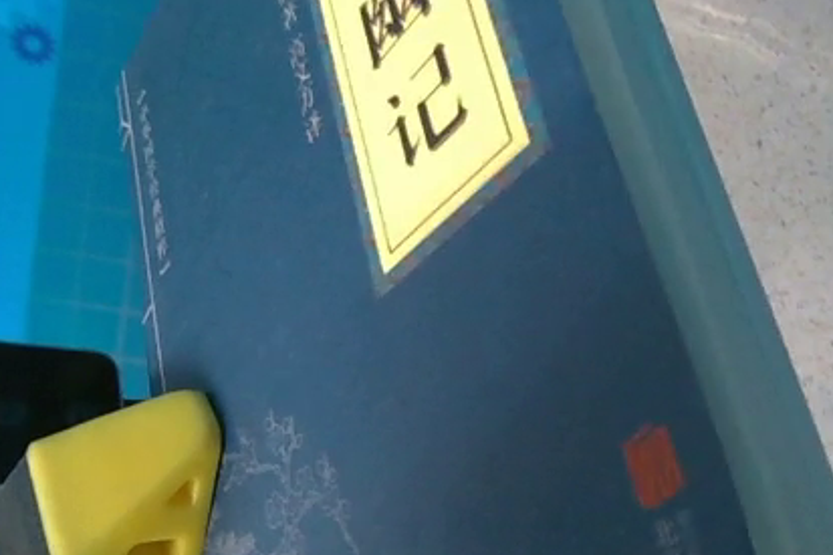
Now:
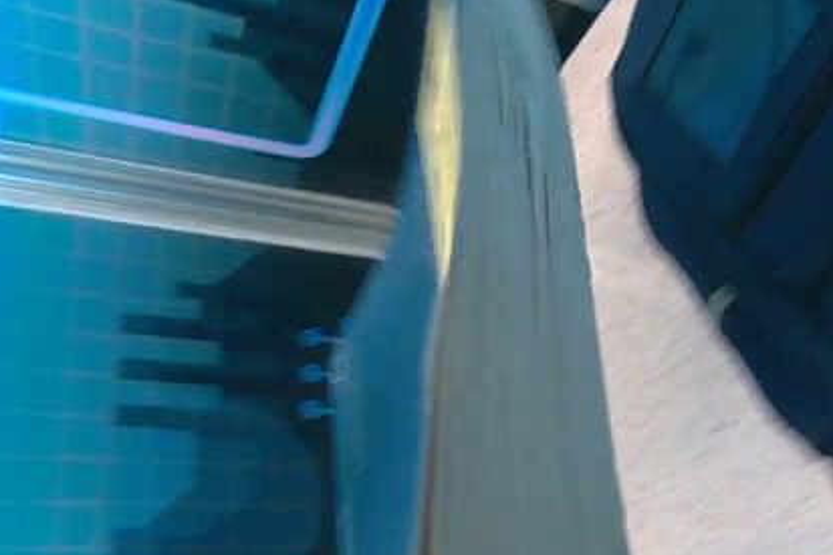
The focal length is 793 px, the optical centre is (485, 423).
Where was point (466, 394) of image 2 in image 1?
moved
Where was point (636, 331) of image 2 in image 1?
[809, 109]
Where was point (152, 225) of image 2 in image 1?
out of view
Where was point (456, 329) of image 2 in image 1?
moved
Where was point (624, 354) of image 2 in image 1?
[786, 135]
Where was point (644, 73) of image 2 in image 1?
out of view
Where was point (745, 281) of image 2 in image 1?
out of view
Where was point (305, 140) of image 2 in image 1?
out of view
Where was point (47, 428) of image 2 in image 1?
hidden
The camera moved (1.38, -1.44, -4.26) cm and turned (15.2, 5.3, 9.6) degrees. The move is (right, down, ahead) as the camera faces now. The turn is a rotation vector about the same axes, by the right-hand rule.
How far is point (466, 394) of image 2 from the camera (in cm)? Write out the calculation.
Same point in image 1: it moved, so can't triangulate
Depth ≈ 6.0 cm
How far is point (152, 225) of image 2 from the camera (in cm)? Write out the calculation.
Same point in image 1: out of view, so can't triangulate
Depth ≈ 73.6 cm
